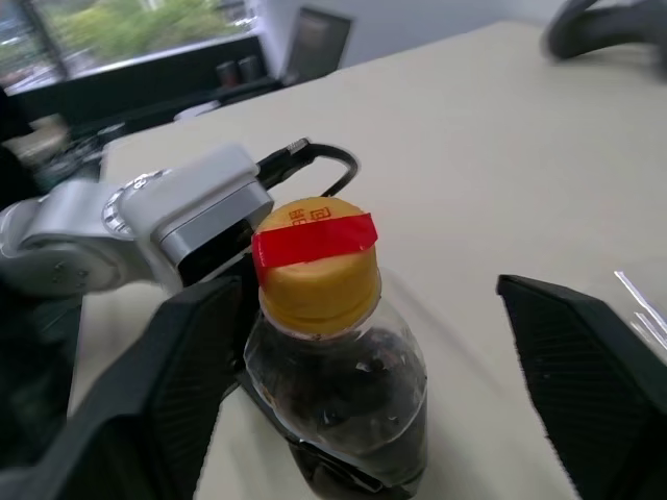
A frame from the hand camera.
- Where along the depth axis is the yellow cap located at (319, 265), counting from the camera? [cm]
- Roughly 8.9 centimetres.
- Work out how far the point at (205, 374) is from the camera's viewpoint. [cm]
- It's 7.7 centimetres away.
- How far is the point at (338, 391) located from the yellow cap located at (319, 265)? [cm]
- Straight line: 4.0 centimetres.
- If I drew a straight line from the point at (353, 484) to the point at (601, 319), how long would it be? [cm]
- The distance is about 10.9 centimetres.
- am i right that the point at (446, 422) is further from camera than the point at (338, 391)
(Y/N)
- Y
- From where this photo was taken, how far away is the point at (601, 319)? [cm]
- Maybe 7.1 centimetres.
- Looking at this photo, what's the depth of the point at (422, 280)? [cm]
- Depth: 29.9 centimetres.
